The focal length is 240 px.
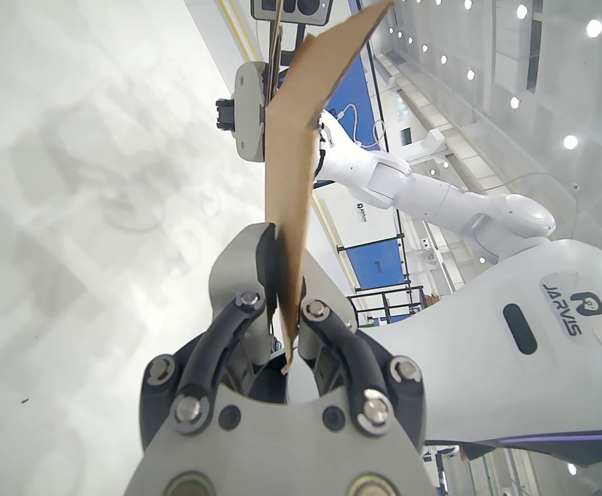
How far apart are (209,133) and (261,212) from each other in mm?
215

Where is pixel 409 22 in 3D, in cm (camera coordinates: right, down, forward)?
(253.1, -524.7, 540.8)

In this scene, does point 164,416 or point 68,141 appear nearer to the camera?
point 164,416

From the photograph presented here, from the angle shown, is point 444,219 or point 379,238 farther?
point 379,238

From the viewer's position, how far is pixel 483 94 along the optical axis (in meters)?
4.457

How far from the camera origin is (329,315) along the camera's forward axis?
3.45 inches

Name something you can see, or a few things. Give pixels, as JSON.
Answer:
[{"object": "carton", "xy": [289, 198]}]

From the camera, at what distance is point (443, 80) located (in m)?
5.273

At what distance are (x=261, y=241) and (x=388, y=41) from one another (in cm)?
810.4

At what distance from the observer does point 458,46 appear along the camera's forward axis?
4.491 m

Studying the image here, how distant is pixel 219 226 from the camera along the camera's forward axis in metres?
0.414

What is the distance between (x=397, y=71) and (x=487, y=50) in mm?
2270

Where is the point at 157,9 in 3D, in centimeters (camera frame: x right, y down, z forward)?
(-23.1, -38.9, 34.7)

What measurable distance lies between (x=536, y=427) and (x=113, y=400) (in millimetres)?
469

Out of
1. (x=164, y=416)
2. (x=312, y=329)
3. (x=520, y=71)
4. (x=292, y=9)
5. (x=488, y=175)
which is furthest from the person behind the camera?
(x=488, y=175)

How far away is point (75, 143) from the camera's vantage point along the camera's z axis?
20.5 centimetres

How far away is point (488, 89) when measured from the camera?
4285mm

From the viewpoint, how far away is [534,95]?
3.504m
